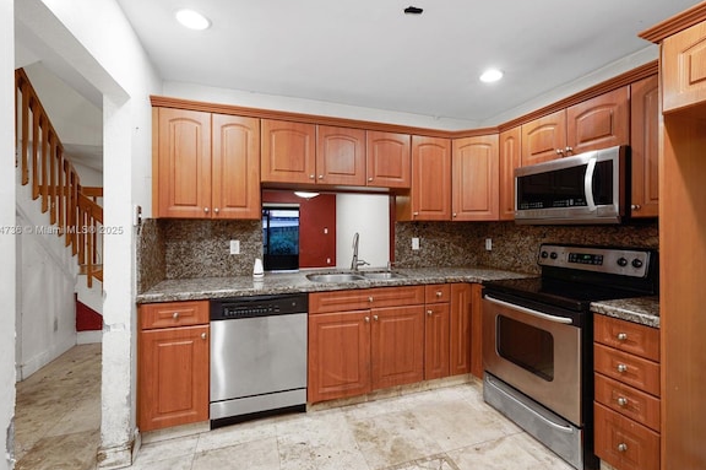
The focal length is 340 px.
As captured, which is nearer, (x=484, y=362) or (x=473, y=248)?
(x=484, y=362)

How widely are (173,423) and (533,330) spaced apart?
2252mm

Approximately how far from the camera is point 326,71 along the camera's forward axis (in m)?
2.44

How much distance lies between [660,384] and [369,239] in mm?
2176

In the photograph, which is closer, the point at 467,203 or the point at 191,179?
the point at 191,179

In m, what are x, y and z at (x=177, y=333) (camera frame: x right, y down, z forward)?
(-1.06, 0.59, 2.08)

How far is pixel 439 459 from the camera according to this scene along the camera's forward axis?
189 cm

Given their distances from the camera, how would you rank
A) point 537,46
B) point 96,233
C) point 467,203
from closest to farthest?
point 537,46 < point 467,203 < point 96,233

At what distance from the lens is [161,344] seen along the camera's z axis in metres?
2.06

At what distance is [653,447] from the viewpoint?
4.94ft

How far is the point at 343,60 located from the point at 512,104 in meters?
1.71

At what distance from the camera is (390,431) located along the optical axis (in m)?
2.17

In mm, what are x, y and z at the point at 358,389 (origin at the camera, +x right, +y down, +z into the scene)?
(42, 1105, 2466)

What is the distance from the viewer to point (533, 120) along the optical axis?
2.54 metres

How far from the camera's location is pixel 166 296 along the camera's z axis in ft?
6.70

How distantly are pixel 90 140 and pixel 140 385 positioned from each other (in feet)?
8.76

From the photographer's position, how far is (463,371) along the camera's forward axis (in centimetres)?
276

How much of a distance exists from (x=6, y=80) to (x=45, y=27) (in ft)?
1.60

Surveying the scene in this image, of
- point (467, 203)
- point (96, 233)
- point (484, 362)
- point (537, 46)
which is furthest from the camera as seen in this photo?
point (96, 233)

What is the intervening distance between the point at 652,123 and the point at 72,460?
11.9 feet

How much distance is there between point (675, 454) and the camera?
1.46m

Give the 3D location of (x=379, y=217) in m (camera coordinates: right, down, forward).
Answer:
(0.25, -0.16, 3.22)

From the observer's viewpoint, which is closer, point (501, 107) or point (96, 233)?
point (501, 107)
